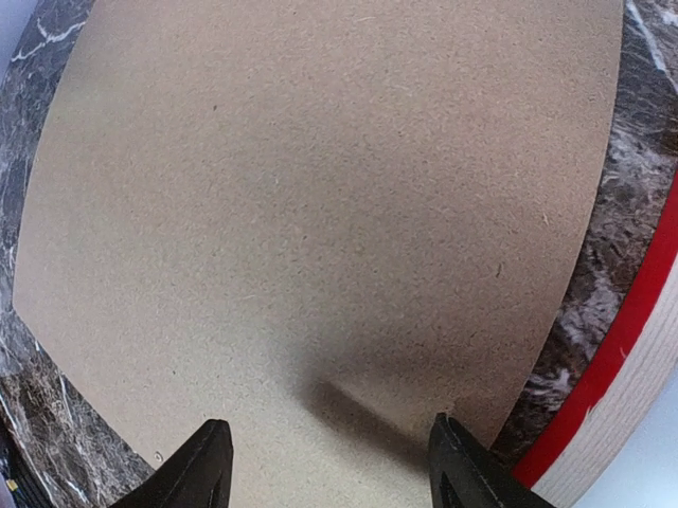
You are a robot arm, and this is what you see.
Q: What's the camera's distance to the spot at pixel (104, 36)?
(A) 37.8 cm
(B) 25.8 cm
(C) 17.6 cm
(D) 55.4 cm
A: C
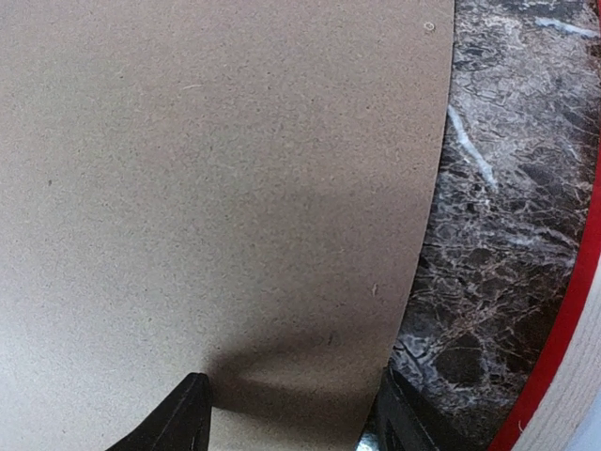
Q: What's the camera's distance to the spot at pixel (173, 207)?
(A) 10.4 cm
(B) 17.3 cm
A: A
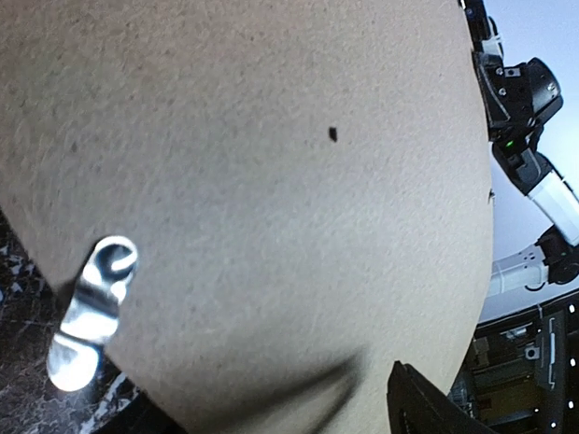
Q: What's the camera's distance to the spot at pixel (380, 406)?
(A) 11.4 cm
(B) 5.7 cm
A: A
